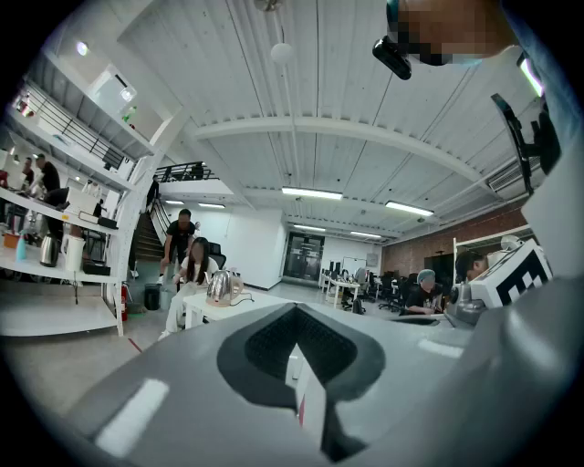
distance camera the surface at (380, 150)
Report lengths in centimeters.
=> Approx. 162.8 cm.
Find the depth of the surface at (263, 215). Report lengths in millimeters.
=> Approx. 4532 mm.
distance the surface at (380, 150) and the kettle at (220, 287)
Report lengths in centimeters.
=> Approx. 245.5 cm.
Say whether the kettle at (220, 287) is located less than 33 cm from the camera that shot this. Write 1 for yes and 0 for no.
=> 0
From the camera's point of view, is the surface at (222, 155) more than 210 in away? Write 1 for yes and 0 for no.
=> 0
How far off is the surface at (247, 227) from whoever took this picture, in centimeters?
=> Approx. 445.5 cm.
